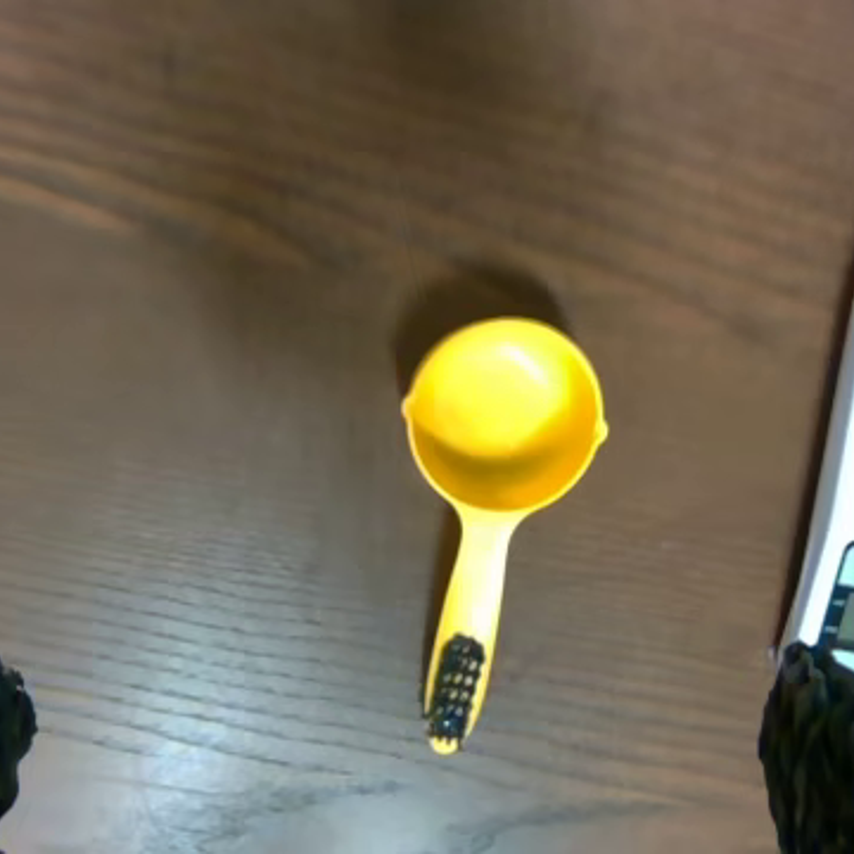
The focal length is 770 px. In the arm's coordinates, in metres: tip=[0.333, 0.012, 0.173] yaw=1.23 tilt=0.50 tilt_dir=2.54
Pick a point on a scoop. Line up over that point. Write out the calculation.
Scoop: at (504, 428)
Spot straight below the gripper: (327, 535)
Gap right in the picture ≈ 0.063 m
Gap up in the picture ≈ 0.038 m
Picture right, in the arm's axes = (cos(yaw), sin(yaw)) = (cos(1.23), sin(1.23)) = (0.334, 0.942)
Picture up, in the arm's axes = (-sin(yaw), cos(yaw)) = (-0.942, 0.334)
Move = gap right × picture right + gap up × picture up = 0.063 × (0.334, 0.942) + 0.038 × (-0.942, 0.334) = (-0.015, 0.072) m
Goal = tip + move = (0.333, 0.012) + (-0.015, 0.072) = (0.318, 0.084) m
Distance to move = √((-0.015)² + 0.072²) = 0.074 m
Lined up before the move (within 0.02 m)? 0.074 ≥ 0.02, so no
